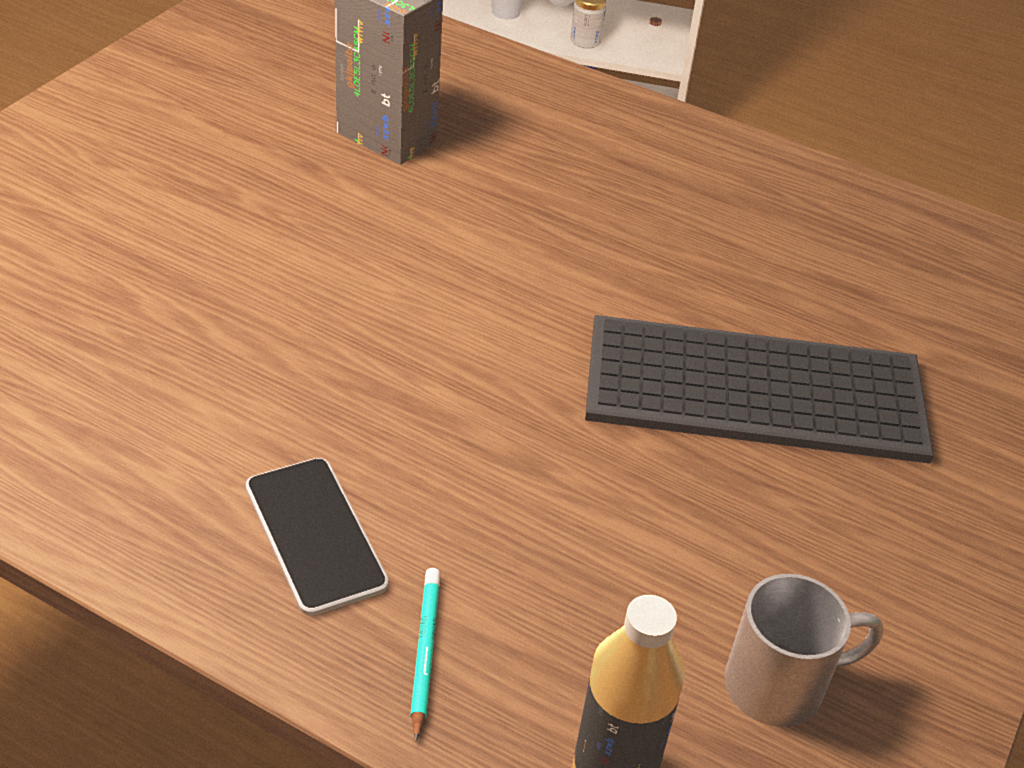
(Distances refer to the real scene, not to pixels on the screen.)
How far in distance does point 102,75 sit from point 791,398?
2.785 ft

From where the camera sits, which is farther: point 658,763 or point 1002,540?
point 1002,540

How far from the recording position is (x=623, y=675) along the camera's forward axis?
2.773 ft

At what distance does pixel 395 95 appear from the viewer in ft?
4.600

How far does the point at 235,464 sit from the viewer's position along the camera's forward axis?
1.135 meters

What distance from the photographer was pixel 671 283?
134.8 centimetres

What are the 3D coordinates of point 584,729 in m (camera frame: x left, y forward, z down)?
(-0.047, 0.905, 0.226)

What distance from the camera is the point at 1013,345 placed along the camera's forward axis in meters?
1.320

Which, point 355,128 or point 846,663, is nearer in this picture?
point 846,663

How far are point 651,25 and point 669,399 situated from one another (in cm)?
184.9

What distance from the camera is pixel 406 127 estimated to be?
143.1 centimetres

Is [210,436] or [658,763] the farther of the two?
[210,436]

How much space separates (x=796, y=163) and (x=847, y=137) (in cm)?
158.5

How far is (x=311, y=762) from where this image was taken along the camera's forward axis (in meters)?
1.824

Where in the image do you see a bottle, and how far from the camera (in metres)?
(632,691), 0.846 metres

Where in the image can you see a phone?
(316,536)

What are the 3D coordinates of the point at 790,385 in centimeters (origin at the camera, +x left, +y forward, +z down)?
(-24.9, 123.5, 0.1)

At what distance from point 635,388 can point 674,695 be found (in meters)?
0.404

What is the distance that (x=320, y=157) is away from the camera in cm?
145.6
